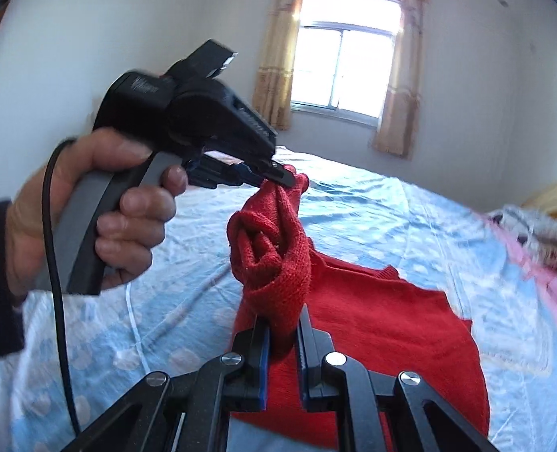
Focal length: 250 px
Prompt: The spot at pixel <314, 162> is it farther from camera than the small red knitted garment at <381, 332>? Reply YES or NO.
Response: YES

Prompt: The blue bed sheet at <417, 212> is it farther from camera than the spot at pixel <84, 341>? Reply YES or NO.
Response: YES

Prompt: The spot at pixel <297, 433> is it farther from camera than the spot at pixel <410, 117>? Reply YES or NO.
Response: NO

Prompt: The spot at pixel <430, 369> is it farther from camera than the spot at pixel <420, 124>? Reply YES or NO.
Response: NO

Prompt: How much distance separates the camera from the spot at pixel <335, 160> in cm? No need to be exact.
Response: roughly 214 cm

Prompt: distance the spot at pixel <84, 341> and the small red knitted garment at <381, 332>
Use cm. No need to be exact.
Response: roughly 30 cm

